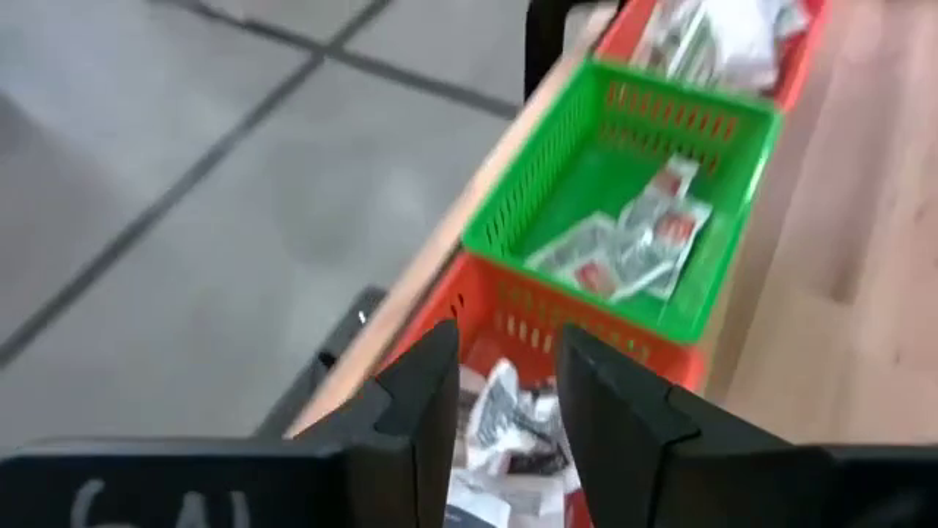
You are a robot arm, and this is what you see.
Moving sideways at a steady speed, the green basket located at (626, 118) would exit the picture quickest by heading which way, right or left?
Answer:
right
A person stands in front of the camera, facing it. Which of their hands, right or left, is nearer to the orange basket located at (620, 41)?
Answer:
left
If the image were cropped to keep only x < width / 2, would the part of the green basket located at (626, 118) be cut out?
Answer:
yes
